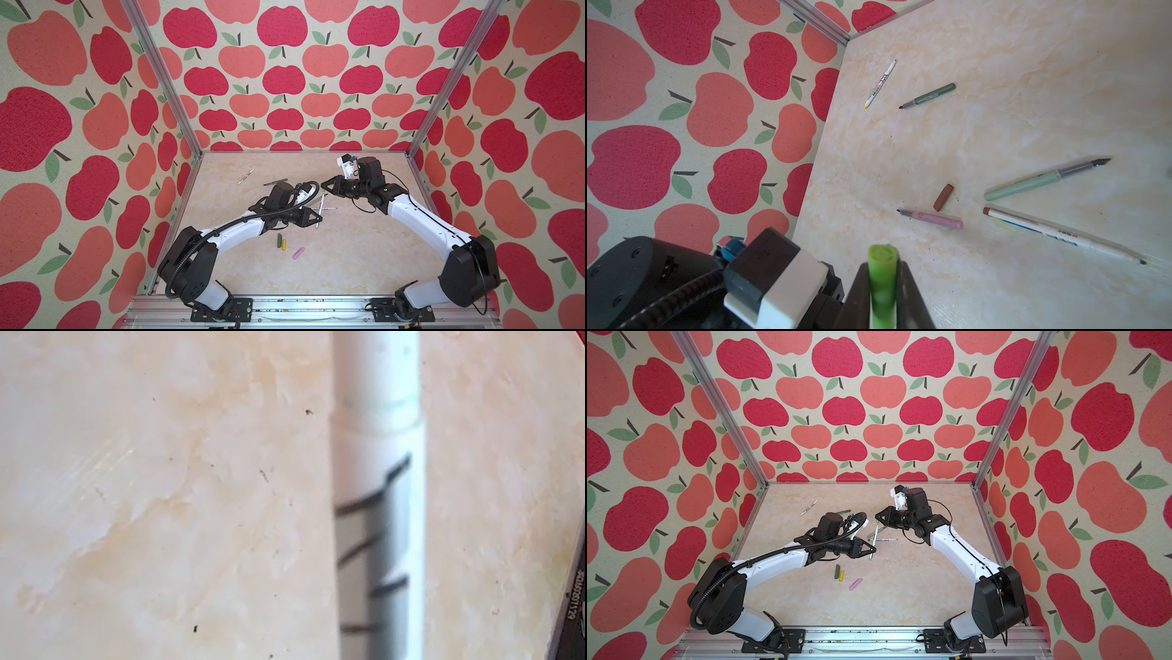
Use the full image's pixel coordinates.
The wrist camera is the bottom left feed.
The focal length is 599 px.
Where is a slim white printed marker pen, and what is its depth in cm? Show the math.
Location: (372, 357)
Edge pixels: (332, 500), (425, 498)
Size in the image = √((425 - 332)² + (500 - 498)²) = 93 px
True size ≈ 1.0 cm
Depth = focal length × true size / size in the image = 599 × 1.0 / 93 = 6.4 cm
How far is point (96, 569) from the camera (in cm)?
22.0
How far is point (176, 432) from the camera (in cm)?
25.9
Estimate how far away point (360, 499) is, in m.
0.064
